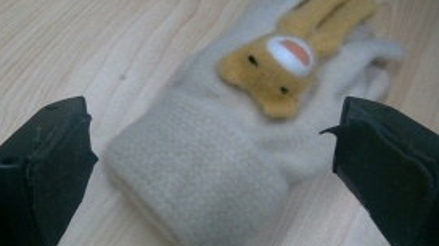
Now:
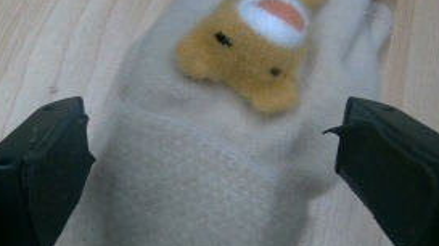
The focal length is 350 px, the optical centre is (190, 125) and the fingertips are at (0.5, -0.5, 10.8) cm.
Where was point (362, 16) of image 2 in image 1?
[359, 72]
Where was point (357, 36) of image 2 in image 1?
[353, 85]
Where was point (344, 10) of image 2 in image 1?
[346, 64]
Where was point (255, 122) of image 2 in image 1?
[262, 122]
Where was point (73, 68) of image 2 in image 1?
[140, 65]
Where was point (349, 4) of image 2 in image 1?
[351, 61]
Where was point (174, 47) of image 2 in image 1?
[219, 59]
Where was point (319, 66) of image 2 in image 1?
[317, 97]
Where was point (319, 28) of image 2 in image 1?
[324, 71]
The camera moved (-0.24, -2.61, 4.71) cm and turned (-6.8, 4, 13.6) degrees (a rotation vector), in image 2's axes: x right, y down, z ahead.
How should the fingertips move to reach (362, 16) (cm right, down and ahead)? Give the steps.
Same point in image 1: (359, 72)
Lens distortion: small
Without the rotation = (359, 72) rotated by (6.8, -4, -13.6) degrees = (313, -5)
Parallax in x = 313 - 362 = -49 px
Pixels from centre = 313 - 190 = 123 px
Depth = (focal length * move right - pixels from centre * move ahead) / parallax = (350 * (-0.24) - 123 * 4.71) / (-49) = (-84 - 579.33) / (-49) = -663.33 / (-49) = 13.5 cm
Right of the camera = (x - centre x) * depth / focal length = (362 - 190) * 13.5 / 350 = 6.6 cm
Down from the camera = (y - centre y) * depth / focal length = (16 - 125) * 13.5 / 350 = -4.2 cm
From the fingertips = (right, down, depth) - fingertips = (6.6, -4.2, 13.5) - (0.5, -0.5, 10.8) = (6.1, -3.7, 2.7) cm
Between the fingers? no
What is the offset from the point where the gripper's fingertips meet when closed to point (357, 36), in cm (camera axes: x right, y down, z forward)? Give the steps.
Same point in image 1: (353, 85)
Lens distortion: small
Without the rotation = (353, 85) rotated by (6.8, -4, -13.6) degrees = (310, 10)
Parallax in x = 310 - 357 = -47 px
Pixels from centre = 310 - 190 = 120 px
Depth = (focal length * move right - pixels from centre * move ahead) / parallax = (350 * (-0.24) - 120 * 4.71) / (-47) = (-84 - 565.2) / (-47) = -649.2 / (-47) = 13.8 cm
Right of the camera = (x - centre x) * depth / focal length = (357 - 190) * 13.8 / 350 = 6.6 cm
Down from the camera = (y - centre y) * depth / focal length = (36 - 125) * 13.8 / 350 = -3.5 cm
From the fingertips = (right, down, depth) - fingertips = (6.6, -3.5, 13.8) - (0.5, -0.5, 10.8) = (6.1, -3.0, 3.0) cm
Between the fingers? no
